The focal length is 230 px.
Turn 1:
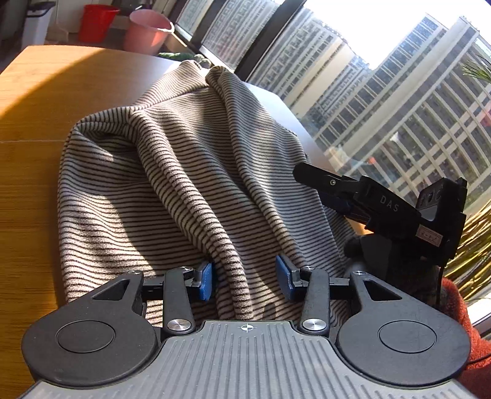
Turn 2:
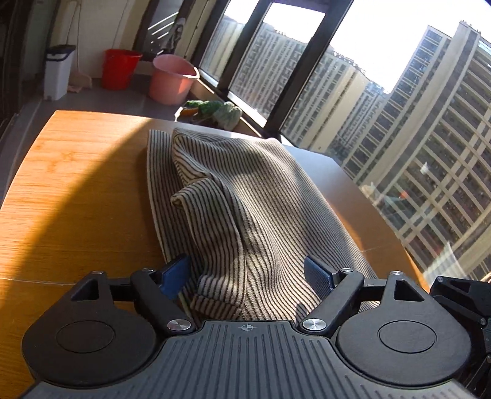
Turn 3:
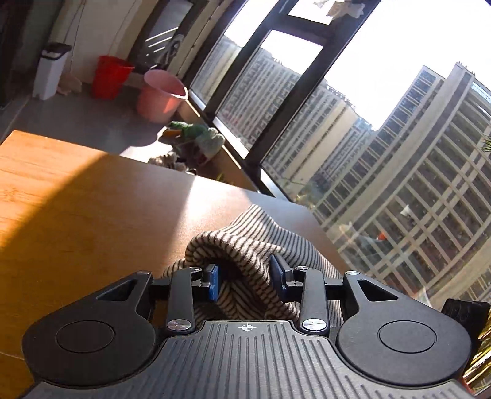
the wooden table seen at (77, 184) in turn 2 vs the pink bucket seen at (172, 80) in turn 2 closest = wooden table
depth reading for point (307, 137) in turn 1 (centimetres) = 43
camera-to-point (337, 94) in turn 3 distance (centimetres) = 105
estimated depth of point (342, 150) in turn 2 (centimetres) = 110
